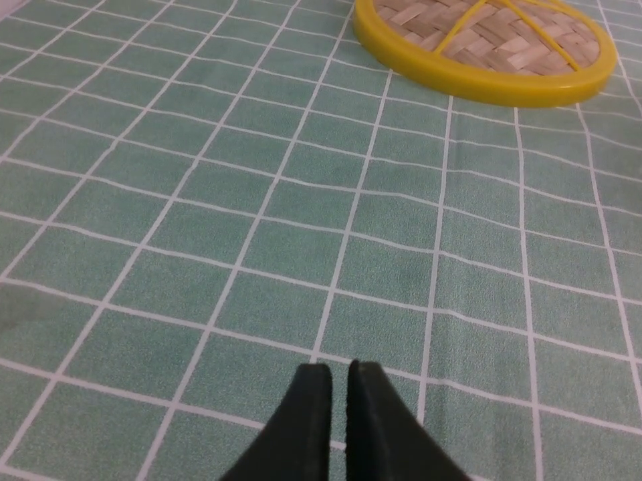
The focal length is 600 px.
**Report the depth value at the spot at (158,216). Use meters. Leave out the unit.**
0.314

**What depth does the camera see the spot at (64,304) at, in meters? Leave out the unit.**
0.265

**What's the range from the camera to the spot at (245,214), in meters? Leave out the unit.**
0.324

**Could you estimate how far the spot at (293,49) is from the camera, in meters? Leave out the unit.**
0.470

**What distance separates the spot at (366,129) from the camera, in meters? Leave out the unit.**
0.400

